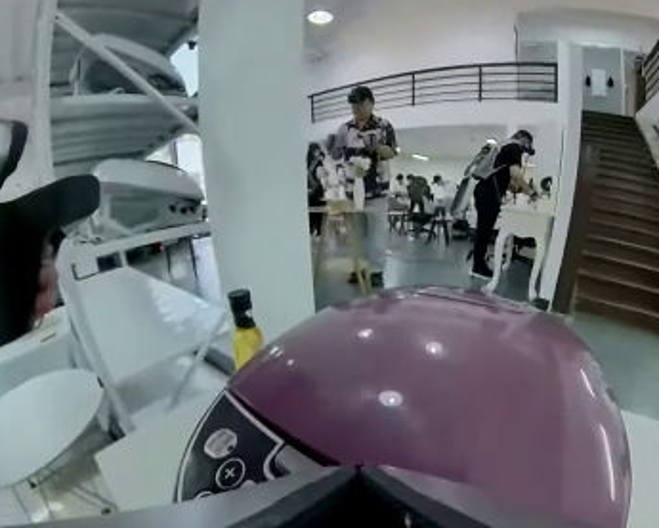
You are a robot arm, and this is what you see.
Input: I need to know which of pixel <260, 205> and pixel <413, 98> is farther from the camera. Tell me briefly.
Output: pixel <413, 98>
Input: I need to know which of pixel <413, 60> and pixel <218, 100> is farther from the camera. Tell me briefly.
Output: pixel <413, 60>
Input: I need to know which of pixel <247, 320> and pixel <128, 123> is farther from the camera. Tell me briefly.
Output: pixel <128, 123>
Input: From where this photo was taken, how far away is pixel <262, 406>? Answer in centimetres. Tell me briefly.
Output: Around 14.4 cm.
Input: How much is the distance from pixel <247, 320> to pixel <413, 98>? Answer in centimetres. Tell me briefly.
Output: Close to 713.8 cm.
